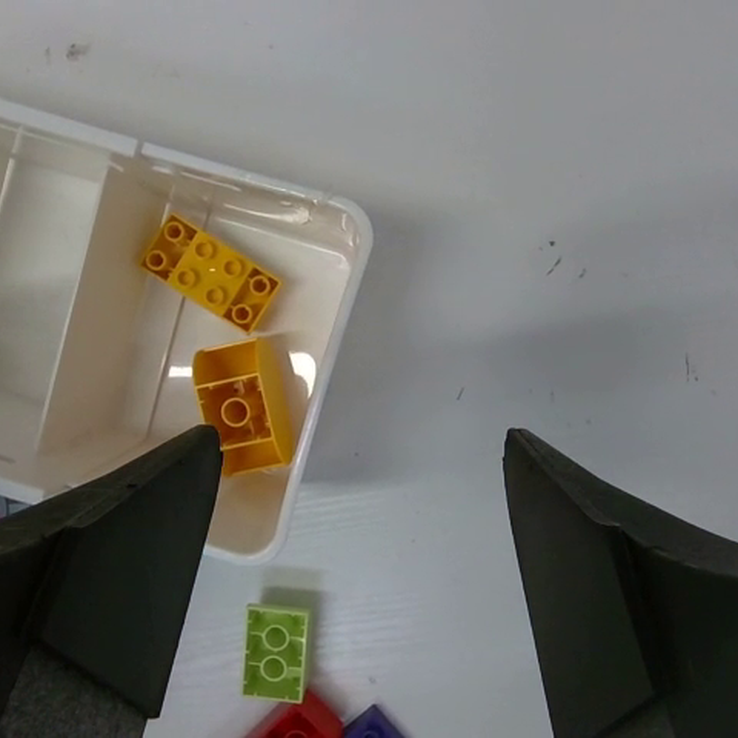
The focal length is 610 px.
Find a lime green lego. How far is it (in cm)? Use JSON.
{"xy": [274, 675], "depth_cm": 30.2}
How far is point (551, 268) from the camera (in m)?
0.31
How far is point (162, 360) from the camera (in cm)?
31.5
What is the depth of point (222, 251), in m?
0.29
